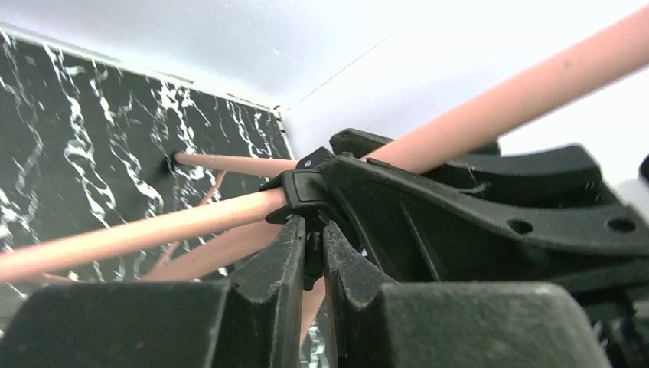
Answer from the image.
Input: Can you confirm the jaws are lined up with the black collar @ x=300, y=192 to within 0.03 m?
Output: Yes
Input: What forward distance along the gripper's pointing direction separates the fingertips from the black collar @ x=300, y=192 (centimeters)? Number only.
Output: 0.5
